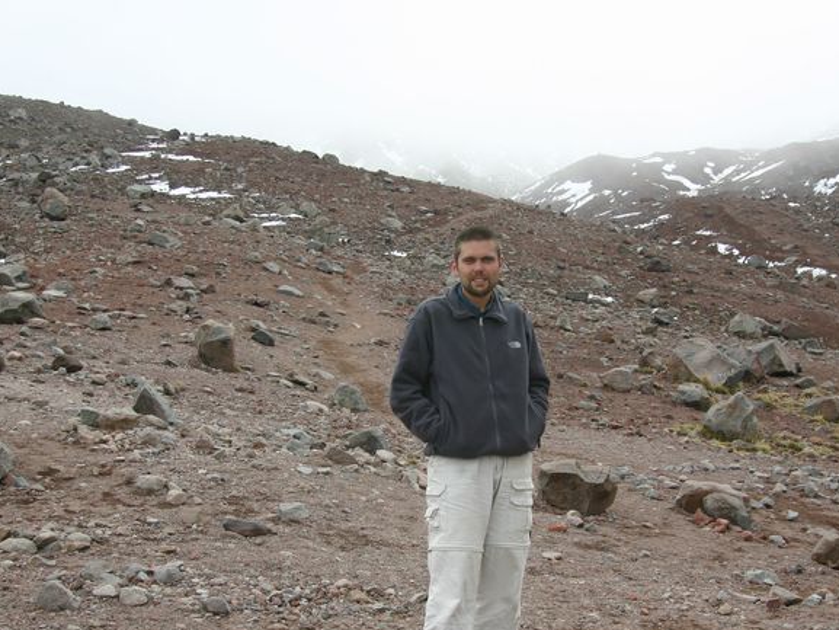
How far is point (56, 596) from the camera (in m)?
5.71
